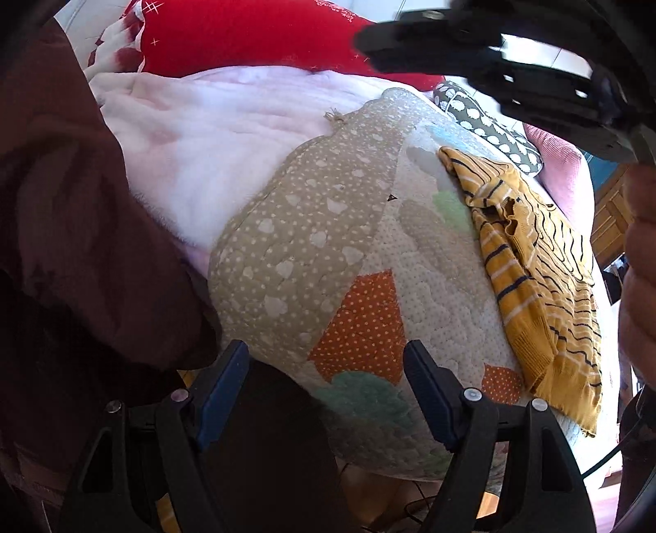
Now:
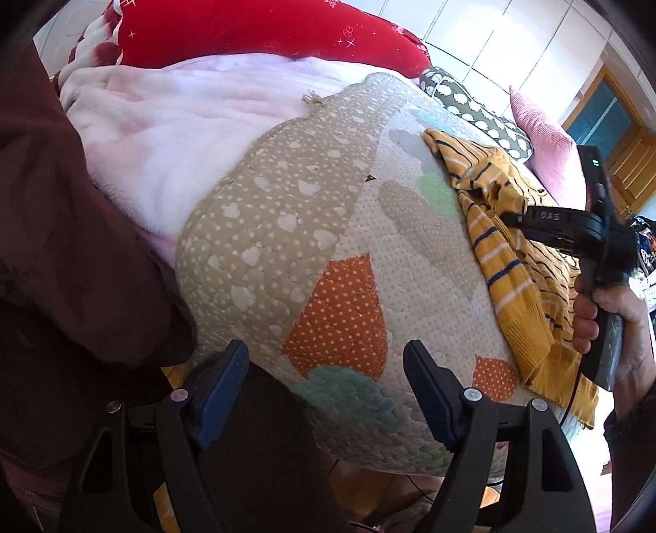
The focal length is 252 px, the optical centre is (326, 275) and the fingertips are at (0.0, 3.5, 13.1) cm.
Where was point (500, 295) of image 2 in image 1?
[509, 308]
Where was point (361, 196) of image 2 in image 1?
[383, 215]
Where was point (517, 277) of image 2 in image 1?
[524, 292]
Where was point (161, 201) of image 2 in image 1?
[195, 213]
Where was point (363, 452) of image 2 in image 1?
[376, 455]
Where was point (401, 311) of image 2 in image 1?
[419, 322]
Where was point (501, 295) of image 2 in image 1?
[509, 309]
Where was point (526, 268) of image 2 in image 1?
[533, 283]
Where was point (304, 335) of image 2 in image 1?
[331, 343]
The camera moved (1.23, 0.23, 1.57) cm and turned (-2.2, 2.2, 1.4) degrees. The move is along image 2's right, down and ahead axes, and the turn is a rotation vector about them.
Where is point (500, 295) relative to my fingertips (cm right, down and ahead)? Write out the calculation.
Match in image 1: (509, 308)
Lens distortion: too large to triangulate
Estimated depth ≈ 17.6 cm
Right of the camera ≈ 14.8 cm
Down from the camera ≈ 1.7 cm
Offset = (right, down, depth) - fingertips = (14.8, 1.7, 17.6) - (0.0, 3.5, 13.1) = (14.8, -1.8, 4.5) cm
Between the fingers? no
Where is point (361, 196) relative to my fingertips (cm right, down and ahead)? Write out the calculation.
Match in image 1: (383, 215)
Lens distortion: too large to triangulate
Estimated depth ≈ 19.1 cm
Right of the camera ≈ 2.8 cm
Down from the camera ≈ -6.3 cm
Offset = (right, down, depth) - fingertips = (2.8, -6.3, 19.1) - (0.0, 3.5, 13.1) = (2.8, -9.8, 6.0) cm
Between the fingers? no
